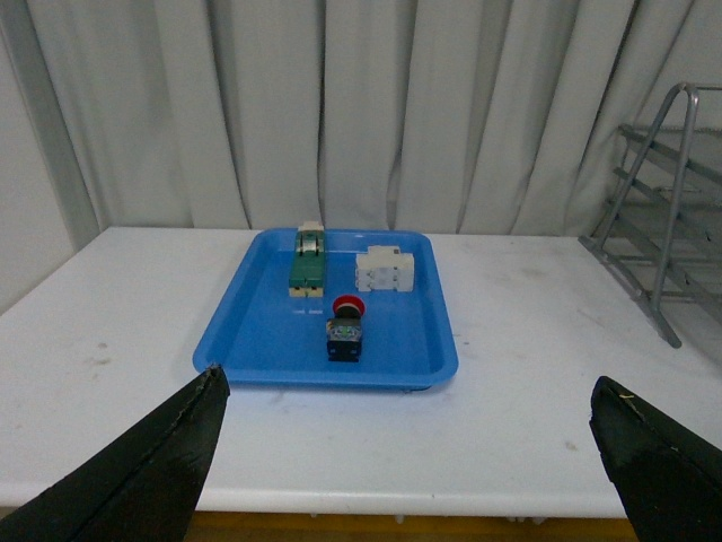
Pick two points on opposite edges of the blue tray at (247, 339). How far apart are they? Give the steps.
Actual span ≈ 26.1 cm
Edges: (220, 303), (445, 312)
Apparent span = √((445 - 220)² + (312 - 303)²) = 225 px
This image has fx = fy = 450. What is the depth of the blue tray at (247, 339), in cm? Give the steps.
Depth = focal length · actual span / apparent span = 450 · 26.1 / 225 = 52.2 cm
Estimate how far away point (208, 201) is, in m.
0.72
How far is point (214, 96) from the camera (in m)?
0.63
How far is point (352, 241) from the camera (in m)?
0.70
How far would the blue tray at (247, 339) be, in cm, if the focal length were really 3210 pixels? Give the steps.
Depth = focal length · actual span / apparent span = 3210 · 26.1 / 225 = 372.4 cm
